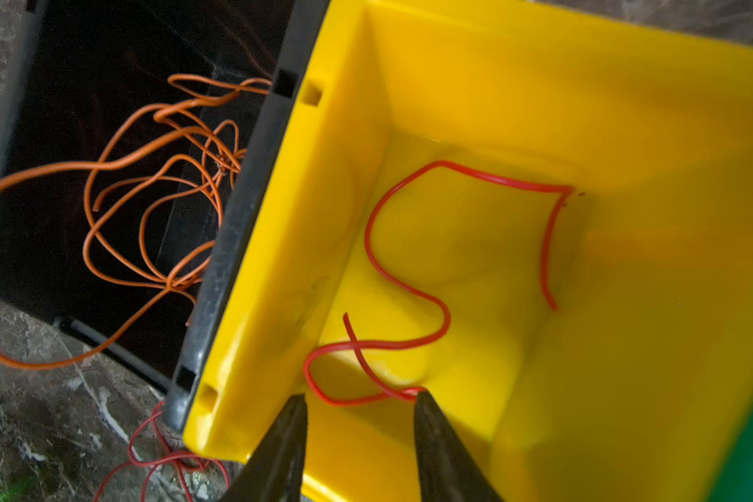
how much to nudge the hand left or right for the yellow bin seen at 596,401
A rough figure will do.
7 cm right

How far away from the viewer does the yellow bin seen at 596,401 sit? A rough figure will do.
Around 8 cm

